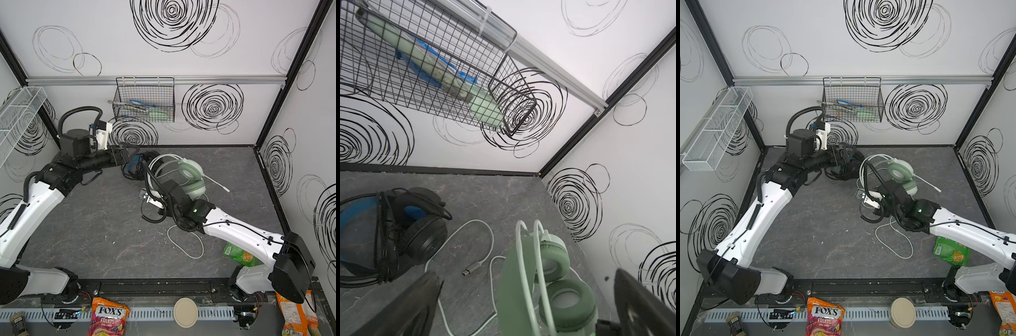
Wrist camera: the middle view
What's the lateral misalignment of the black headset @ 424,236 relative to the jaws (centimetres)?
Left by 19.6 centimetres

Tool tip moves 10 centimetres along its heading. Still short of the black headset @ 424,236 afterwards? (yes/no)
Yes

